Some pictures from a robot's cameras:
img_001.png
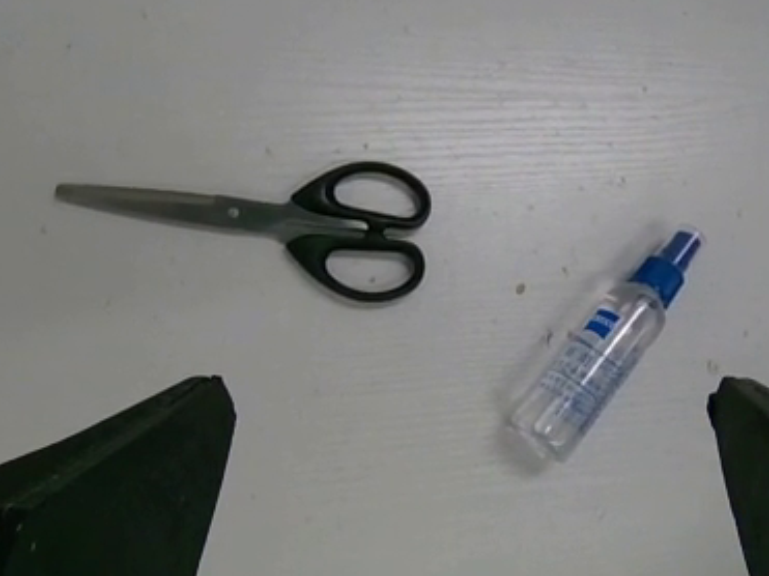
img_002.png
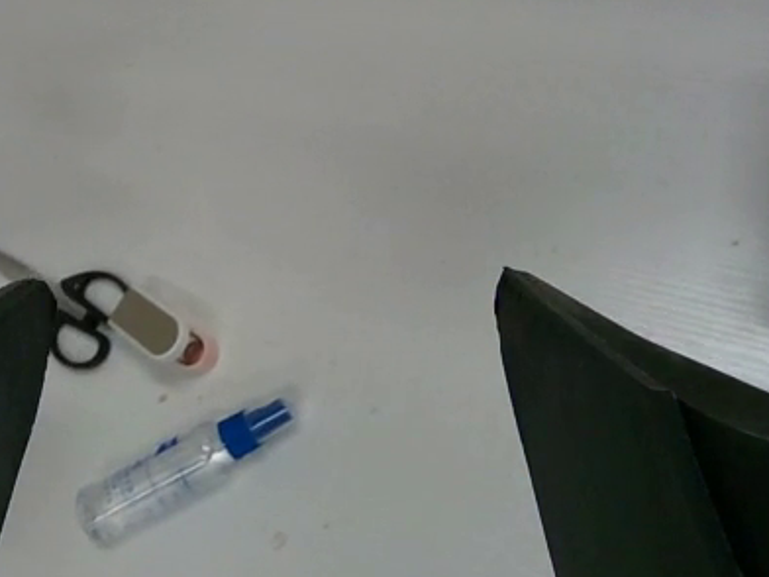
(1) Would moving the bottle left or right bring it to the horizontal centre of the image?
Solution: right
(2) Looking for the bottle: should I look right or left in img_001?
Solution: right
